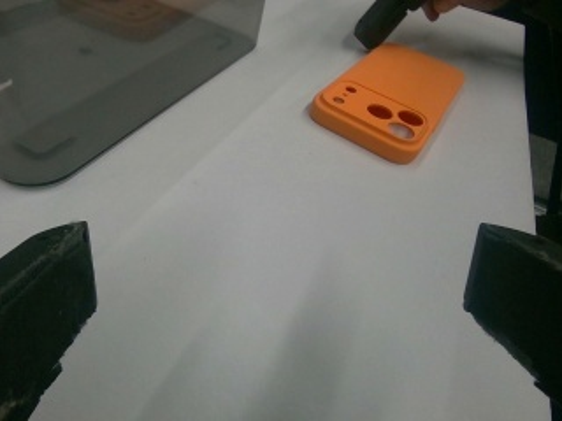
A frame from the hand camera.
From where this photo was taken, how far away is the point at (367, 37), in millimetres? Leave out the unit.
325
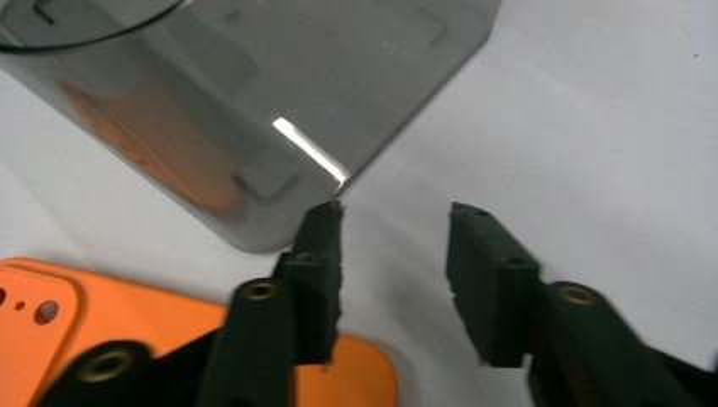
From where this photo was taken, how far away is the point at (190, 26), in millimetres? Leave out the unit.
187
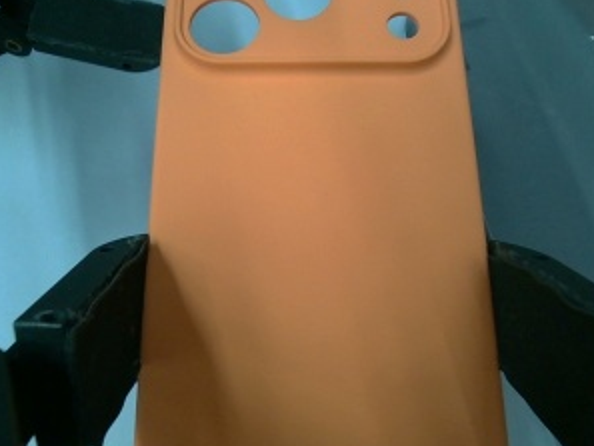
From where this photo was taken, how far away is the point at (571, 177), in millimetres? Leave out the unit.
176
